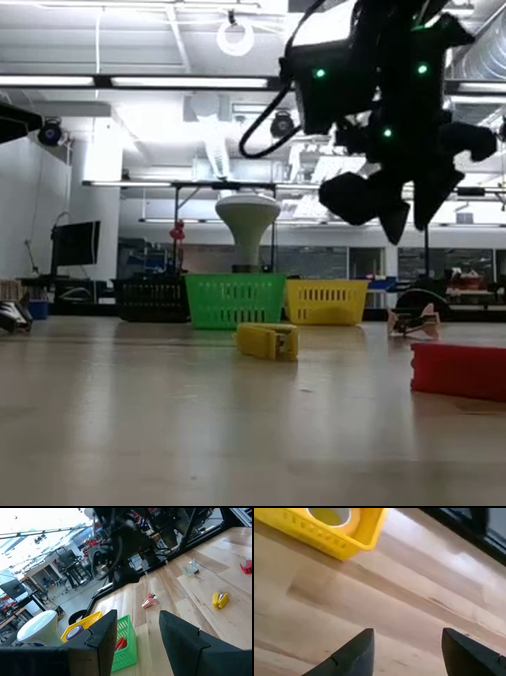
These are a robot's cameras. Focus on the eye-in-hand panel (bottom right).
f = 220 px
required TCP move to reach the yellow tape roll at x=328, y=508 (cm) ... left 7.5, up 6.6, forward 14.0
